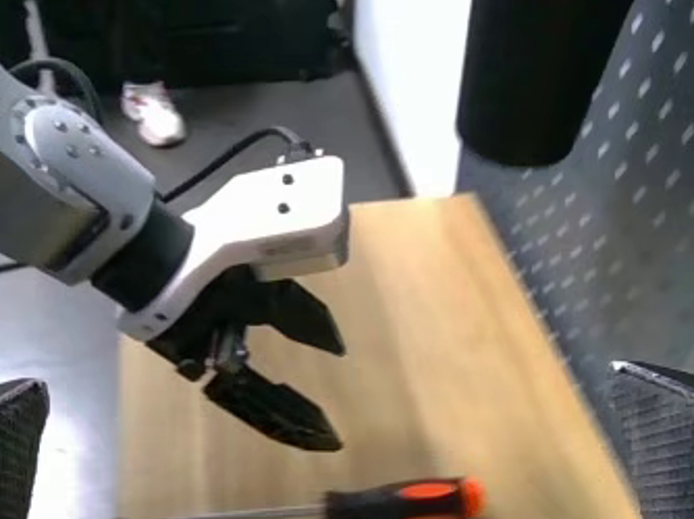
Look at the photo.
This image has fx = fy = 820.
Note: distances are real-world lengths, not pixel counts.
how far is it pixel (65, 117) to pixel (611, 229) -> ~13.0 in
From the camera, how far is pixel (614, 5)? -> ~14.3 in
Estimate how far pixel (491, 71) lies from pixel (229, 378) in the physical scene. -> ~7.4 in
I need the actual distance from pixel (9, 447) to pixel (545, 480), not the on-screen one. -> ~15.9 in
